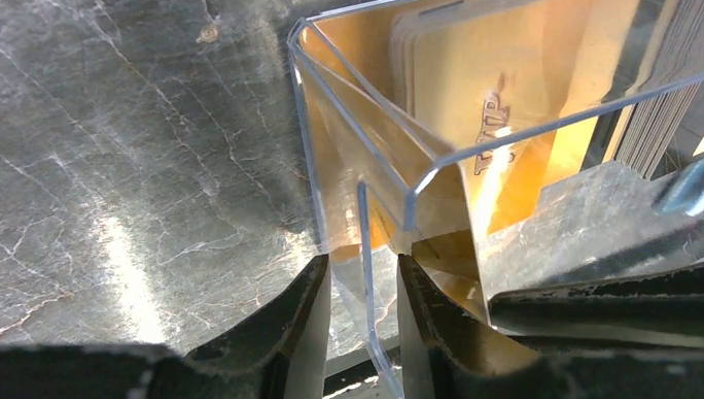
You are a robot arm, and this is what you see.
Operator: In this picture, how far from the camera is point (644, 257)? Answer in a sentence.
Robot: The depth of point (644, 257) is 31.9cm.
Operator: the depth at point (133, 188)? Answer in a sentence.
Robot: Measured from the camera, point (133, 188) is 11.7cm away.
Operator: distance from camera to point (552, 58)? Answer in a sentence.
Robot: The estimated depth of point (552, 58) from the camera is 13.5cm.
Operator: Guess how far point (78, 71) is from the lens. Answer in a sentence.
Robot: From the viewpoint of this photo, point (78, 71) is 9.5cm away.
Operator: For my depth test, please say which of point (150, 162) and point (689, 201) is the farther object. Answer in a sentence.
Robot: In terms of distance to the camera, between point (150, 162) and point (689, 201) the larger belongs to point (689, 201).
